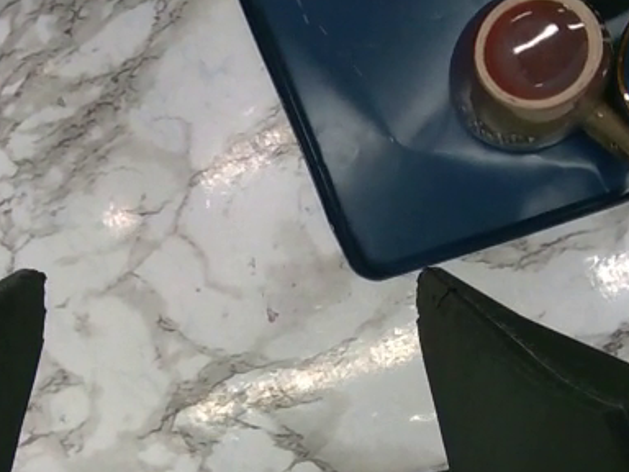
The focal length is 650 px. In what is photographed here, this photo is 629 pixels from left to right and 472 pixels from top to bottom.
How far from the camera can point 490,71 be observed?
232 mm

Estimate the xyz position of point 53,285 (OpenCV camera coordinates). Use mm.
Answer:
(-169, 33, 405)

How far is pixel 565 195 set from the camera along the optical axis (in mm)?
314

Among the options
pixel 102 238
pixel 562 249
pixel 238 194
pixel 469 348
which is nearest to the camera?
pixel 469 348

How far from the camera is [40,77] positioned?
382 millimetres

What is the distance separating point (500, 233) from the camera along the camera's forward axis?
324mm

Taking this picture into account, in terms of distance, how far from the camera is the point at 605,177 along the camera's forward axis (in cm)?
30.8

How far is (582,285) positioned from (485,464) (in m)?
0.235

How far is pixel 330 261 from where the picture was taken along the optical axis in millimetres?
353

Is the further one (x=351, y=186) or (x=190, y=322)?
(x=190, y=322)

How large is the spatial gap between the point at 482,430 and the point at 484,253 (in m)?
0.229

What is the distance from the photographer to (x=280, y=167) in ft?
1.153

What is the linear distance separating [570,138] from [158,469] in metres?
0.308

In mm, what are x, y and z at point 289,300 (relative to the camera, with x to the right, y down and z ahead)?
(-15, 36, 364)

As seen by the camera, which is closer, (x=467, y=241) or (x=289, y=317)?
(x=467, y=241)

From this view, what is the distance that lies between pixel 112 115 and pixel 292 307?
0.156 metres

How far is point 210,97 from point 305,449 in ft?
0.683

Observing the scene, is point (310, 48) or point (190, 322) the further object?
point (190, 322)

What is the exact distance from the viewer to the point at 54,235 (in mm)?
398

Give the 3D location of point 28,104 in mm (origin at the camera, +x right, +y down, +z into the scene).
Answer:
(-181, -83, 387)

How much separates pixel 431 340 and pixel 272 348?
0.785 ft

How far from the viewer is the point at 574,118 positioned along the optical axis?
25.1cm

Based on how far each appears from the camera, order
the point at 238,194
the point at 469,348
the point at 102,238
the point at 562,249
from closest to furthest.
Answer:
the point at 469,348, the point at 562,249, the point at 238,194, the point at 102,238
